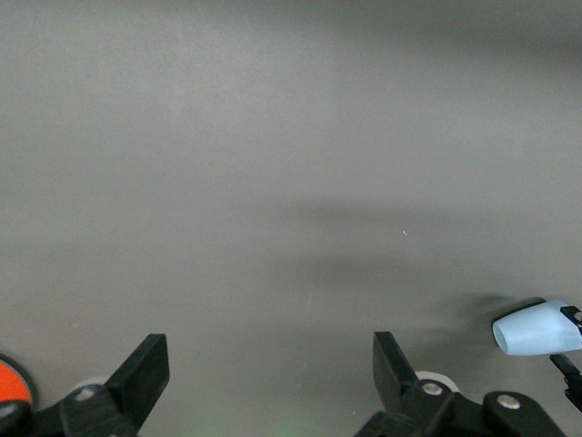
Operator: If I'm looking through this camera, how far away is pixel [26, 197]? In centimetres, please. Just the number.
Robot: 51.3
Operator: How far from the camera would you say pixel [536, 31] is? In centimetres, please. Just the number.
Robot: 48.1
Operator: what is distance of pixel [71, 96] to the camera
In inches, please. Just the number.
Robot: 18.8
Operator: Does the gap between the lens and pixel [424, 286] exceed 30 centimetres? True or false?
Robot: True.
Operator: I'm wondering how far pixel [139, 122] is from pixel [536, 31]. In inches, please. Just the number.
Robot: 22.2
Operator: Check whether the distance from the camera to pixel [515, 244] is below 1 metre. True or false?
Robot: True.
